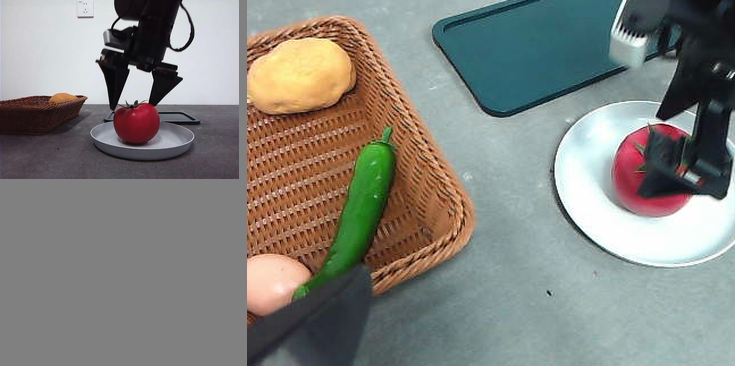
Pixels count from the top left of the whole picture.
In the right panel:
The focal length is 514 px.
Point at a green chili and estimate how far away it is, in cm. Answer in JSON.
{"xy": [361, 204], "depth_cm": 41.3}
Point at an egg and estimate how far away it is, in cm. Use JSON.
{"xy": [267, 280], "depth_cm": 36.1}
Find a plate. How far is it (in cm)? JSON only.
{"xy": [709, 234], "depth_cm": 46.1}
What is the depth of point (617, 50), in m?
0.343
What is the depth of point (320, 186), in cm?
45.4
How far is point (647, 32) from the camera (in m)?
0.326
